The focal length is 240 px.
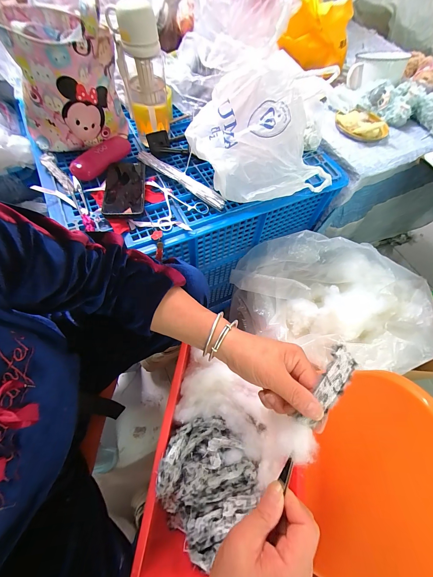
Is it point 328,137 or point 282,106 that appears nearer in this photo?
point 282,106

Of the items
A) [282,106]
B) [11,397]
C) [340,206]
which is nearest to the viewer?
[11,397]

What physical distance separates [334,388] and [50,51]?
643 mm

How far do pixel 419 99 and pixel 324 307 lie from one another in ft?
2.145

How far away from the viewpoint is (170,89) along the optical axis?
60.0 centimetres

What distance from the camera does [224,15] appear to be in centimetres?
51.8

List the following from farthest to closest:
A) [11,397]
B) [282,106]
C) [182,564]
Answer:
1. [282,106]
2. [182,564]
3. [11,397]

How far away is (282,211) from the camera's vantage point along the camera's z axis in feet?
1.850

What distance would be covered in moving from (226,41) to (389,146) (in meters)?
0.484

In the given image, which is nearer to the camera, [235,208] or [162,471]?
[162,471]

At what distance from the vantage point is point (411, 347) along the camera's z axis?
50.2 centimetres

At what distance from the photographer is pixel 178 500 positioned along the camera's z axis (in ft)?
1.224

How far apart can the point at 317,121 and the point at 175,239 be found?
0.485 m

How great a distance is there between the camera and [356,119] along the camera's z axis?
2.081 feet

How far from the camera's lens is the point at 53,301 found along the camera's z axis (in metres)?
0.290

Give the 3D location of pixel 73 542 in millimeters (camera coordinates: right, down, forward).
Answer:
(-216, 383, 355)

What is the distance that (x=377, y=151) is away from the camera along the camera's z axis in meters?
0.614

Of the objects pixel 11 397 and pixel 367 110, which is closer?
pixel 11 397

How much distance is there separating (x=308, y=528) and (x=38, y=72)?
732 mm

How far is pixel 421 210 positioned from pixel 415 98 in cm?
47.4

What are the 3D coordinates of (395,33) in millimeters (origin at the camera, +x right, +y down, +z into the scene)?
(785, -1121, 1032)

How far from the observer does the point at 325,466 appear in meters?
0.412

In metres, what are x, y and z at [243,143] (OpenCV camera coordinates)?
(0.052, -0.281, 0.455)
